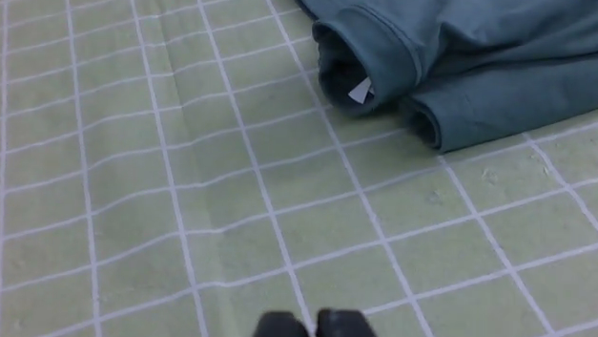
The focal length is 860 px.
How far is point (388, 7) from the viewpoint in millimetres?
480

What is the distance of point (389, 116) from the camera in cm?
48.9

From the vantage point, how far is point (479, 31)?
17.97 inches

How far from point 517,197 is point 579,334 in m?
0.086

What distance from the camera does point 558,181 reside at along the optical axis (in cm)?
43.0

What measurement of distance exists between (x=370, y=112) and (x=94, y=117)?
17.0 cm

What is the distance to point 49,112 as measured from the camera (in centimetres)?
54.2

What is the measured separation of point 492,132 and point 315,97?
114mm

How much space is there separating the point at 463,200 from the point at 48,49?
324 millimetres

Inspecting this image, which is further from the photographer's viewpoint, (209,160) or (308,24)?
(308,24)

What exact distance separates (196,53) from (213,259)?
191mm

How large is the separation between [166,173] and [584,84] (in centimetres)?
23.0

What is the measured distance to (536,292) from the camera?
1.243ft

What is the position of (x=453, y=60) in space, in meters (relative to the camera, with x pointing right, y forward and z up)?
(0.083, 0.461, 0.058)

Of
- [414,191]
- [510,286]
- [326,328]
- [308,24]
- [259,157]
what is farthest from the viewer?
[308,24]

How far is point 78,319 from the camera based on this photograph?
40.5cm

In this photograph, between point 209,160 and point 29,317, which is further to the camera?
point 209,160

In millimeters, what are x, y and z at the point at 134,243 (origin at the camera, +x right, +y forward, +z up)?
(-84, 436, -38)

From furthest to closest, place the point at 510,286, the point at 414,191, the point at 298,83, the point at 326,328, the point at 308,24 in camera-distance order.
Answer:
the point at 308,24, the point at 298,83, the point at 414,191, the point at 510,286, the point at 326,328

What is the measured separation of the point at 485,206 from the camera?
1.387 ft

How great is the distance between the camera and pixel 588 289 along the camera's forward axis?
1.236 feet

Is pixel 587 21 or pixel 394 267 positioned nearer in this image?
pixel 394 267

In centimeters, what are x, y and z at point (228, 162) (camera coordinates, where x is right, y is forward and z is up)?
(-3.9, 47.7, 0.3)
